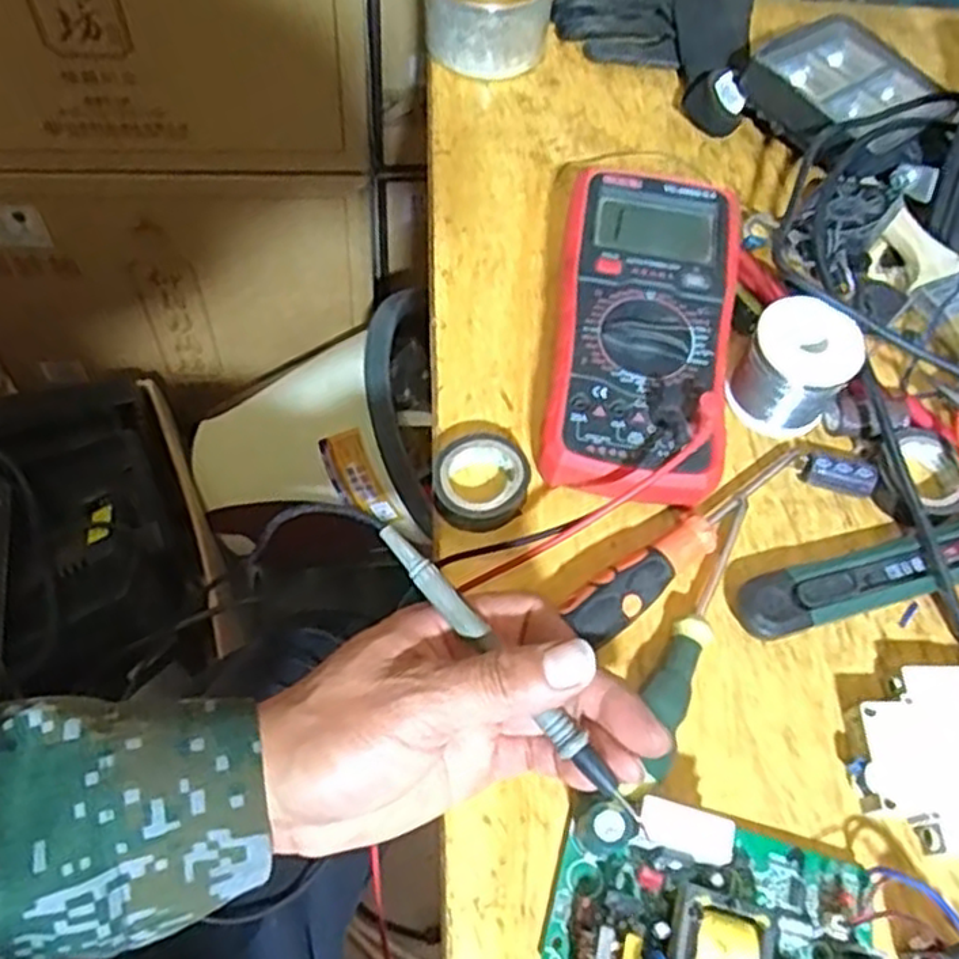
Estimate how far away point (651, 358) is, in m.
0.417
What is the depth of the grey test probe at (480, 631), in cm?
31.7
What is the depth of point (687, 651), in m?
0.374
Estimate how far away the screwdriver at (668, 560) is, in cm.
40.7
